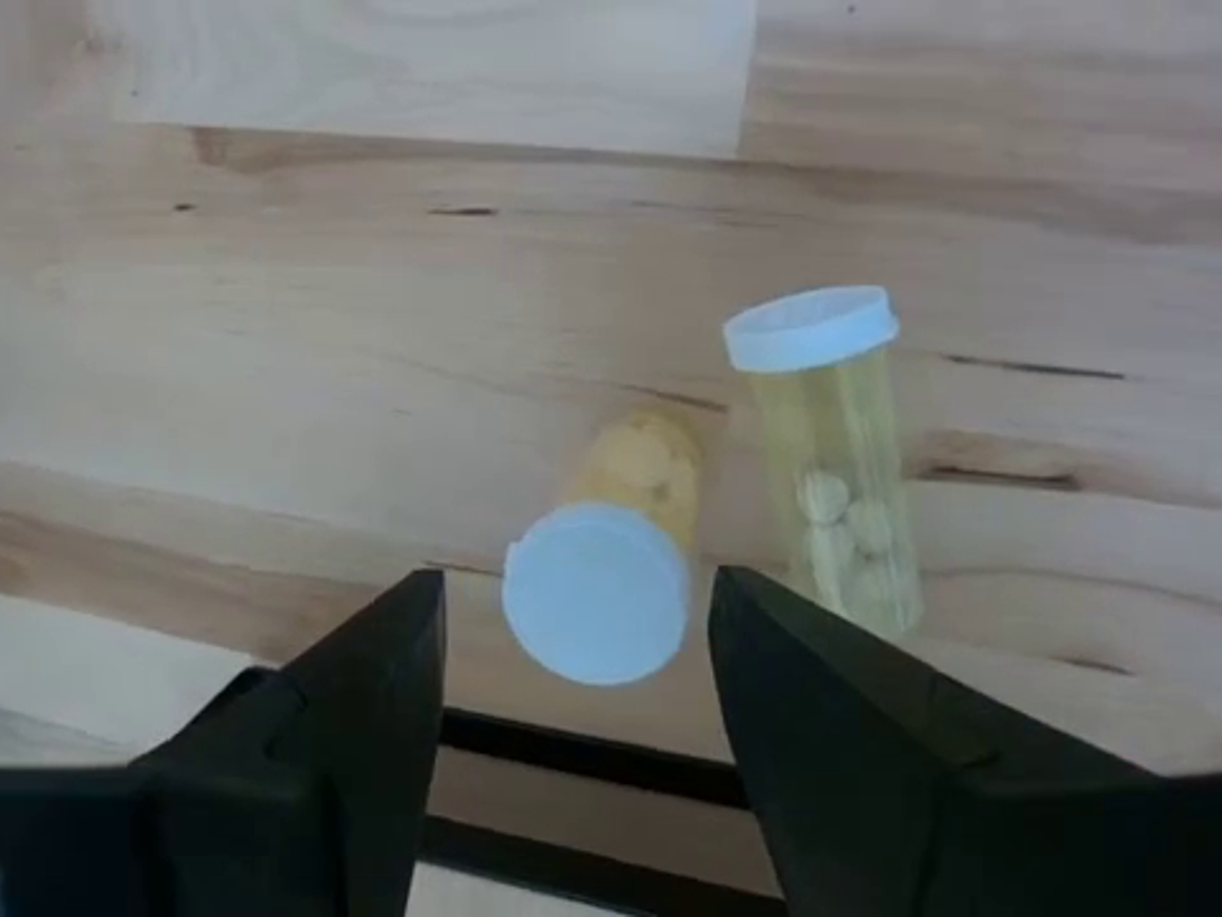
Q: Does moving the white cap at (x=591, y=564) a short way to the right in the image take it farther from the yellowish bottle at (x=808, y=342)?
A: No
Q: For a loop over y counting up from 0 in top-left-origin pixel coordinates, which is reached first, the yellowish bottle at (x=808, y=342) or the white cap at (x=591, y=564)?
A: The yellowish bottle
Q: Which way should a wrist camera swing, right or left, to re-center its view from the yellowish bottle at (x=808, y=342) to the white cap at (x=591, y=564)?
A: Left
